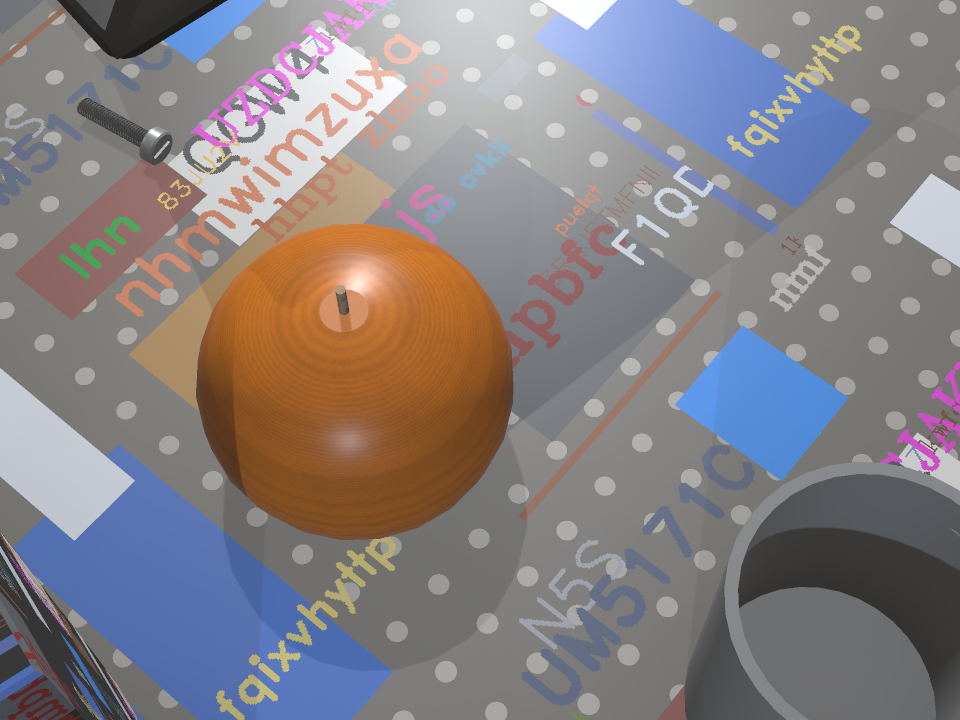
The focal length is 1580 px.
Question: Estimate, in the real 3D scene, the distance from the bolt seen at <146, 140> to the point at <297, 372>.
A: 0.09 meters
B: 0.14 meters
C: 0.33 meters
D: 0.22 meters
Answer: B

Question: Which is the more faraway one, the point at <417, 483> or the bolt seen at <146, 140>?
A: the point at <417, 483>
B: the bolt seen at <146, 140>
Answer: B

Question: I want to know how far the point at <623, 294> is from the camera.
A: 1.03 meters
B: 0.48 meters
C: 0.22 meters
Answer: B

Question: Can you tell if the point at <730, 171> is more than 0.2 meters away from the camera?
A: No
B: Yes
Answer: B

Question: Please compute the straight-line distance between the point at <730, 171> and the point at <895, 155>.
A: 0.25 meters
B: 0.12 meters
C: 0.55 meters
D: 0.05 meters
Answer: D

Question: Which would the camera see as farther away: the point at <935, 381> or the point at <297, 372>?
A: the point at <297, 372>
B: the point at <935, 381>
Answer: B

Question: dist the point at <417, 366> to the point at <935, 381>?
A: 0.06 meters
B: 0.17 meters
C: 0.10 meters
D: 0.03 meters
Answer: B

